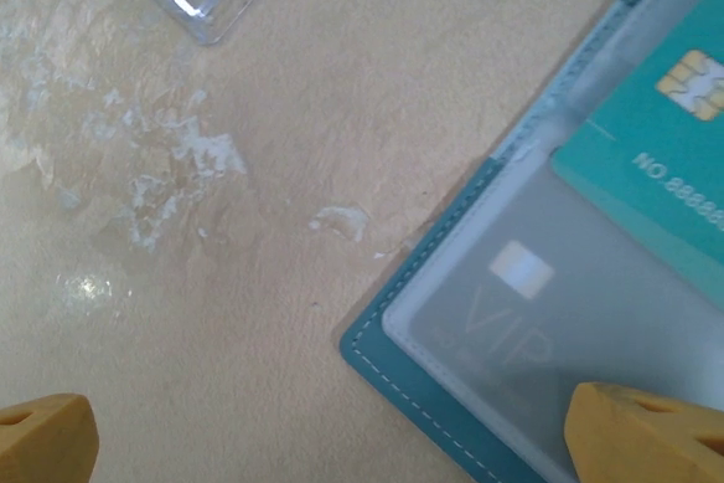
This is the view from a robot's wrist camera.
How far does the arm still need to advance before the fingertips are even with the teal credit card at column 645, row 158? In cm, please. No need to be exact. About 2 cm
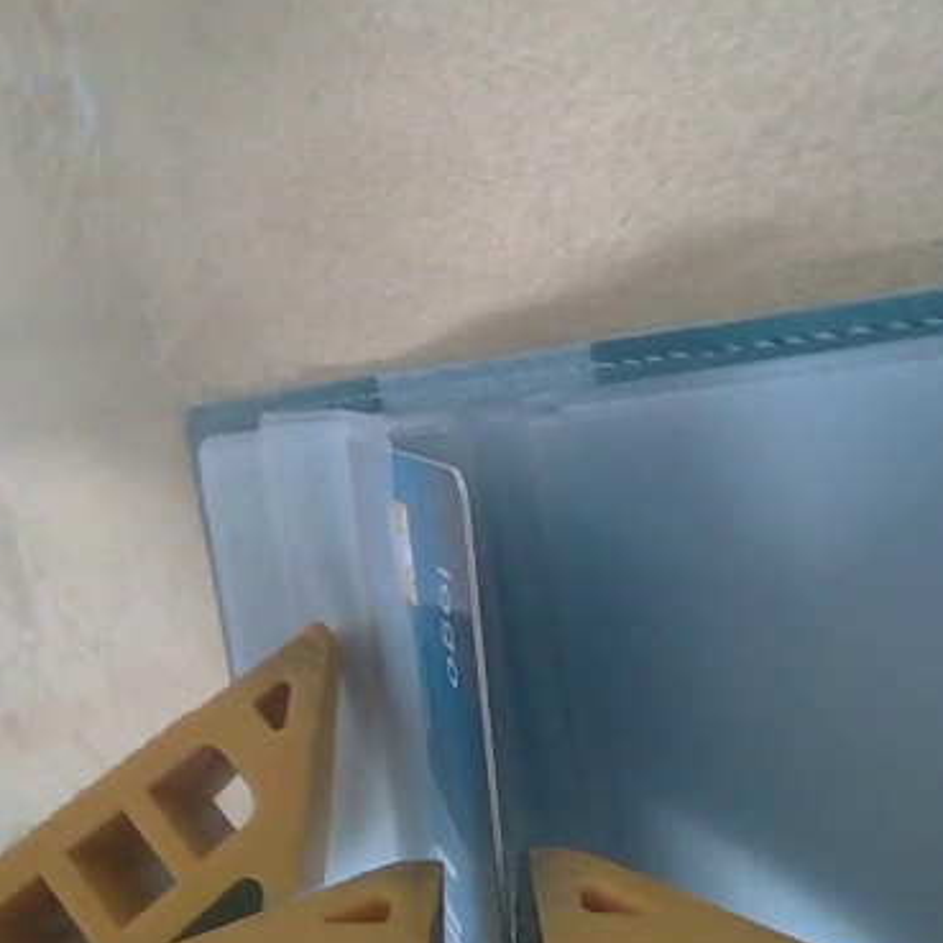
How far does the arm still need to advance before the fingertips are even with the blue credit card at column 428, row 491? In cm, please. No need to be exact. About 3 cm
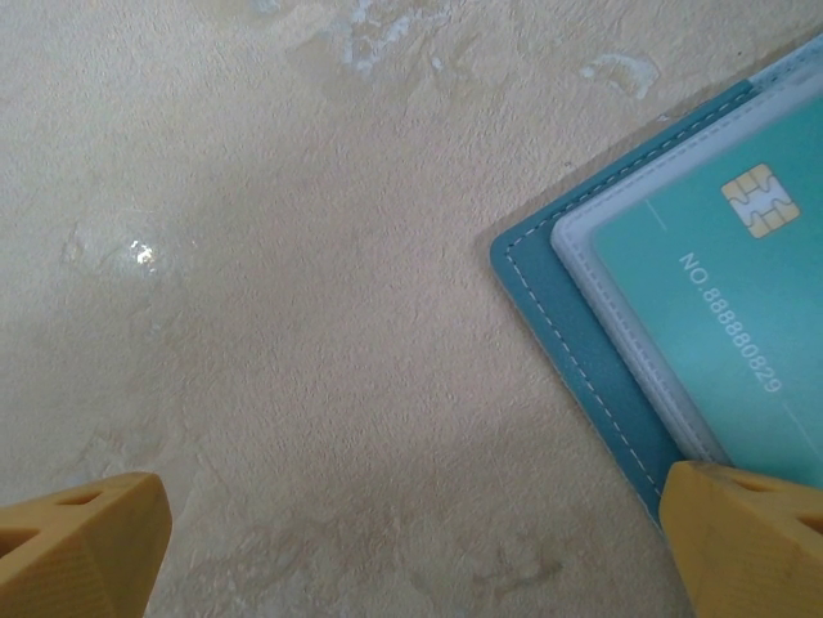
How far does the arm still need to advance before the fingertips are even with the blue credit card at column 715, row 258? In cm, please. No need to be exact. About 2 cm
